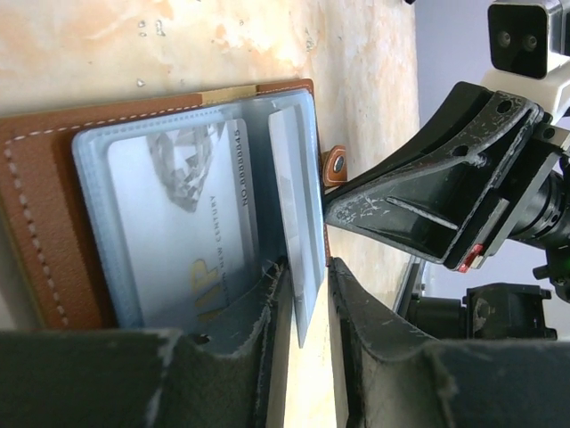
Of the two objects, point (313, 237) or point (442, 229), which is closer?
point (313, 237)

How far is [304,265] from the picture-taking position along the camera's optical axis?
146mm

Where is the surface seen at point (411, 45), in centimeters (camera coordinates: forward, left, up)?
(54.5, -18.4, 24.3)

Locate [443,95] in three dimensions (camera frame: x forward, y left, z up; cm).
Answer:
(65.7, -27.9, 20.7)

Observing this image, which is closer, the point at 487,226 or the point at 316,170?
the point at 316,170

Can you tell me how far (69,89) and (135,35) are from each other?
0.089 ft

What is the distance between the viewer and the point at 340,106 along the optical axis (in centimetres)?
25.7

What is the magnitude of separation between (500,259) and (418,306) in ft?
1.201

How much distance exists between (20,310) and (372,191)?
15.8cm

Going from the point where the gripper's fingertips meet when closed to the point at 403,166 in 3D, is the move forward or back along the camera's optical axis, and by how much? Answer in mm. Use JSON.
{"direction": "forward", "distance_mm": 56}

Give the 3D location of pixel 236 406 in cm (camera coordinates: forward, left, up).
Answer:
(6.3, 0.8, -3.2)

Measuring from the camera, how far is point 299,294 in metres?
0.144

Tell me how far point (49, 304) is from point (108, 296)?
14 mm

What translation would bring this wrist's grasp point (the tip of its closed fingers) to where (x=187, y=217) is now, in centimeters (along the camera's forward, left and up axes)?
(-4.2, 3.6, 1.8)

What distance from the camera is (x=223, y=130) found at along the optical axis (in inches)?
4.77

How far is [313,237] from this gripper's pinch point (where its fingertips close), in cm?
1.7

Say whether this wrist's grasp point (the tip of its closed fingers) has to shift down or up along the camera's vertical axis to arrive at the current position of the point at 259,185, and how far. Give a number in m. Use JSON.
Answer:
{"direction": "up", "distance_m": 0.030}

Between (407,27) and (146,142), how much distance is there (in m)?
0.518

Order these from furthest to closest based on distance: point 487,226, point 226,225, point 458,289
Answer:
point 458,289
point 487,226
point 226,225

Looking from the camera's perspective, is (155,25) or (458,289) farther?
(458,289)

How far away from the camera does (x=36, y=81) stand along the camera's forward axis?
0.082 m

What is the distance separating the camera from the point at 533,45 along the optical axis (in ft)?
0.665

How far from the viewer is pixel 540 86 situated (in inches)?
8.23

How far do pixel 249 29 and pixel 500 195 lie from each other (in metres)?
0.160

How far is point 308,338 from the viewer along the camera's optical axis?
0.211m

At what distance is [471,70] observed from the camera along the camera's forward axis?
2.044 ft

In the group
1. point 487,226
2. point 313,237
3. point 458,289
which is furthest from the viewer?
point 458,289
